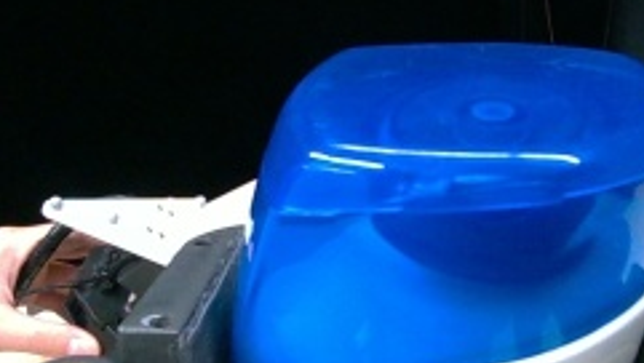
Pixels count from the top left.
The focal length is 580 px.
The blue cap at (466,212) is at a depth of 5.8 cm.
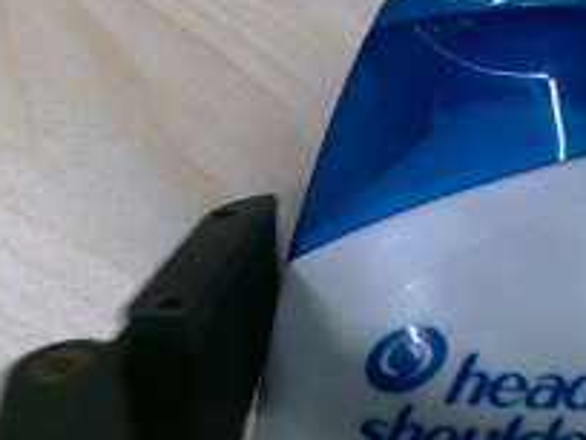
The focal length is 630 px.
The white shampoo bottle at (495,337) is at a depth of 6.2 cm.
